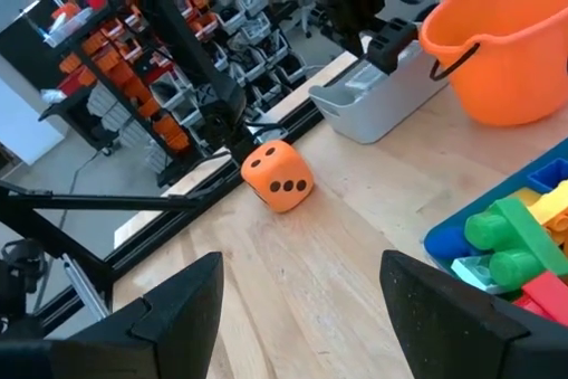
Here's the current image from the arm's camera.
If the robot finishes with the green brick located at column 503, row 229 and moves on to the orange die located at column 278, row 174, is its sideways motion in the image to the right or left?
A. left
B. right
A. left
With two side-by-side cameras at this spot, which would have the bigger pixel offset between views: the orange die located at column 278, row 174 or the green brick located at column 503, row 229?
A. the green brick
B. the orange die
A. the green brick
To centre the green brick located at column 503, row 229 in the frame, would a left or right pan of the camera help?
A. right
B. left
A. right
